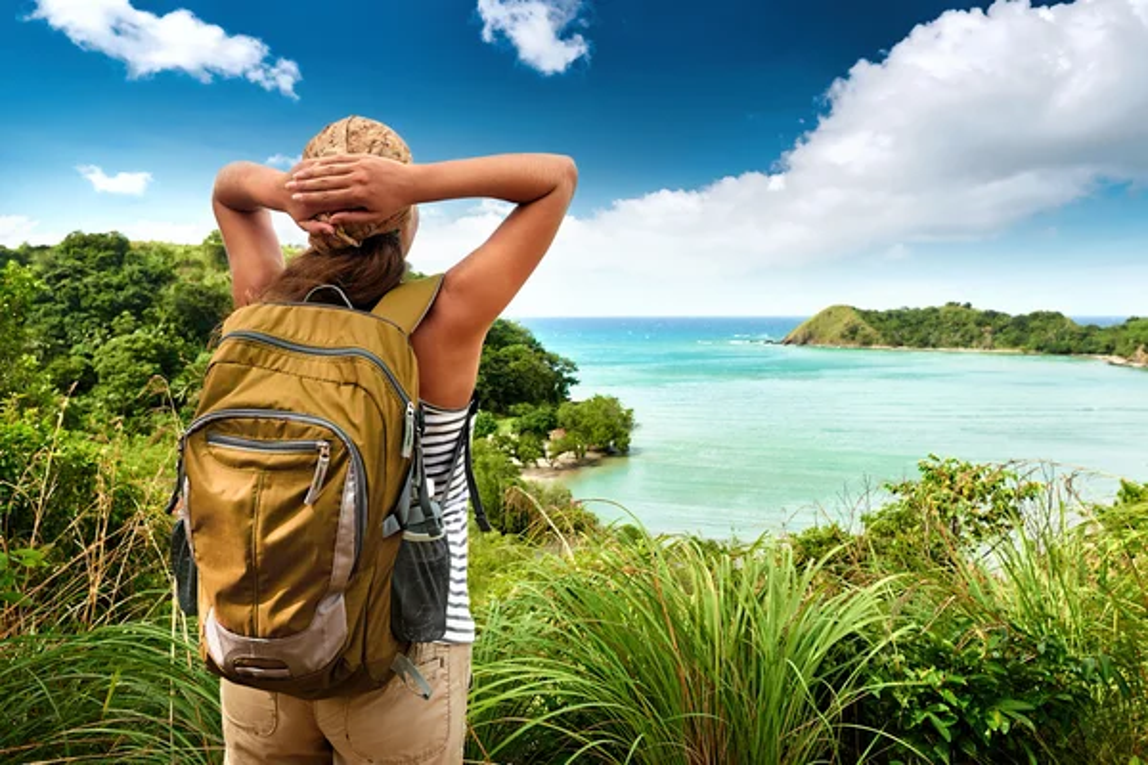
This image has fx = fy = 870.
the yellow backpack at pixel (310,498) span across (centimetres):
35.9
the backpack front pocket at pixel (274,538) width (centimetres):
19.2
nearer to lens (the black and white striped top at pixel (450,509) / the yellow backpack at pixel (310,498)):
yellow backpack
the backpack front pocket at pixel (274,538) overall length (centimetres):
30.4
